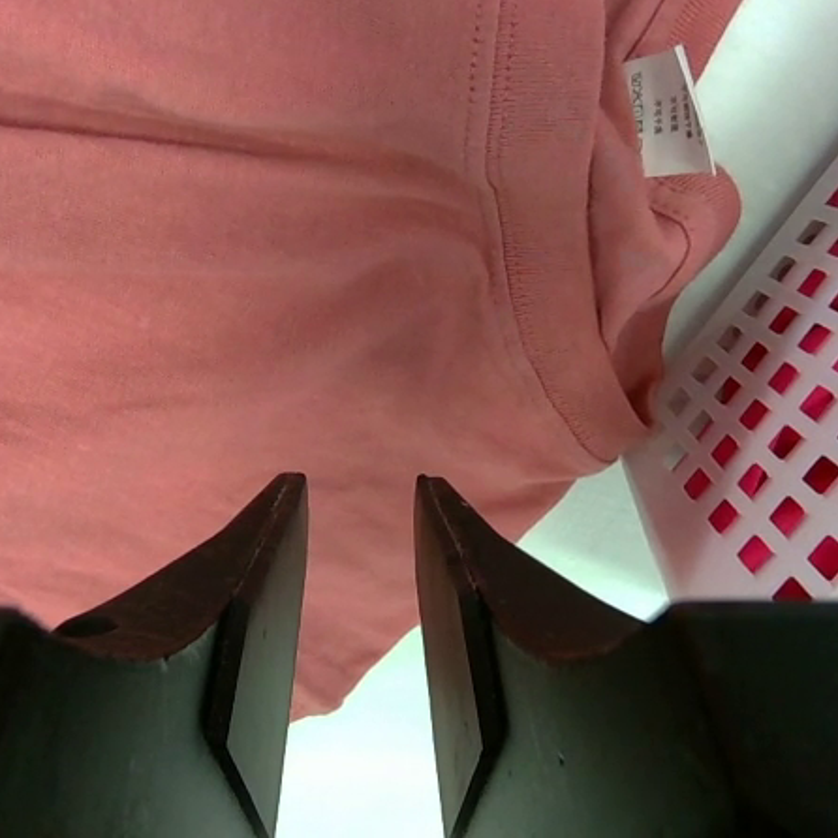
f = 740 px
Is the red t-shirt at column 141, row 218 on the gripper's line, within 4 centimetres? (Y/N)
N.
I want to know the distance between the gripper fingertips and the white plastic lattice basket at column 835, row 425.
It measures 9.8 centimetres.
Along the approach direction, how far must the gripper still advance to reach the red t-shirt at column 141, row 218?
That'd be 5.0 centimetres.
